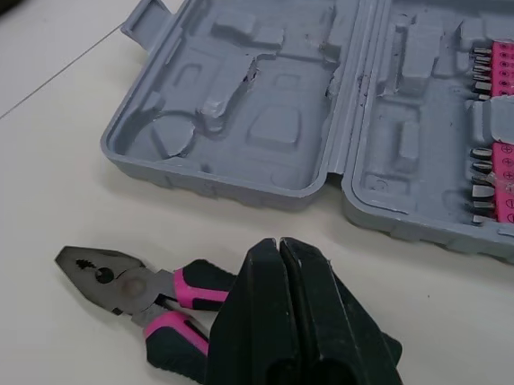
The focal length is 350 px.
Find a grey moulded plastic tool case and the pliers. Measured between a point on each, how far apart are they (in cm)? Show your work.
Grey moulded plastic tool case: at (258, 98), depth ≈ 21.3 cm
Pliers: at (110, 277), depth ≈ 15.7 cm
Gap in the image plane ≈ 12.0 cm
Depth gap = 21.3 − 15.7 = 5.6 cm
Distance = √(gap in the image plane² + depth gap²) = √(12.0² + 5.6²) = 13.2 cm
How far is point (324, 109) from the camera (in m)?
0.204
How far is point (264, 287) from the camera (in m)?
0.069
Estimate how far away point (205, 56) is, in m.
0.230
